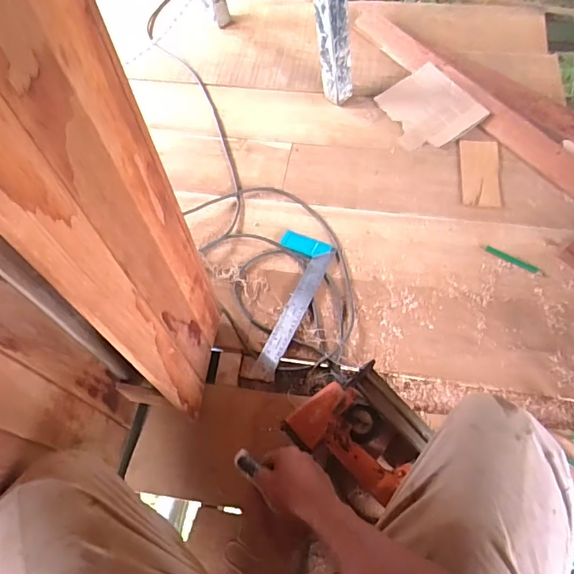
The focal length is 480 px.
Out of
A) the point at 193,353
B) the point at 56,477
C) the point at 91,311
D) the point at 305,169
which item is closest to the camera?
the point at 91,311

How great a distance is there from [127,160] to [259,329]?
474 mm

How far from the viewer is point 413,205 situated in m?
0.98

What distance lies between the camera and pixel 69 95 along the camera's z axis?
367mm

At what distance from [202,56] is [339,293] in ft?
2.42

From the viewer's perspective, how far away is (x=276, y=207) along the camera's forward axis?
1.01 m

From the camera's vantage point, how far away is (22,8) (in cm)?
30.6

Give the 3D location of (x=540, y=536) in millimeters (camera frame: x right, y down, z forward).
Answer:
(237, 233, 445)

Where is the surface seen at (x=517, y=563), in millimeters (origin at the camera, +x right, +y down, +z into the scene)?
(205, 246, 424)

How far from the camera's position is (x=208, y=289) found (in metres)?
0.79

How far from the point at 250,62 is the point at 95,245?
0.94 m

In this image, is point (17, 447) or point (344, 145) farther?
point (344, 145)

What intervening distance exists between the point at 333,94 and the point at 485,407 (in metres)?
0.81

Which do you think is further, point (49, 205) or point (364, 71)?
point (364, 71)

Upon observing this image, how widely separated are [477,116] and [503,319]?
17.78 inches

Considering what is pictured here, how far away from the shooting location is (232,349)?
878mm

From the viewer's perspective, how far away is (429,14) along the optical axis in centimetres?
120.9

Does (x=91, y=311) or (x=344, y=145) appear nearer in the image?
(x=91, y=311)

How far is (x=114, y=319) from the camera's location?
473mm

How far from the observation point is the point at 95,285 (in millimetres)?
429

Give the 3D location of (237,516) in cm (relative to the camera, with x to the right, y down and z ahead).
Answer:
(-7.8, 35.8, 74.2)

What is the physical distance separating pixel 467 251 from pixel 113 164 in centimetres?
70.2

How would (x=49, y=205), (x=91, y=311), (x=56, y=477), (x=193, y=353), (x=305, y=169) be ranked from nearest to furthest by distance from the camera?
(x=49, y=205) < (x=91, y=311) < (x=56, y=477) < (x=193, y=353) < (x=305, y=169)
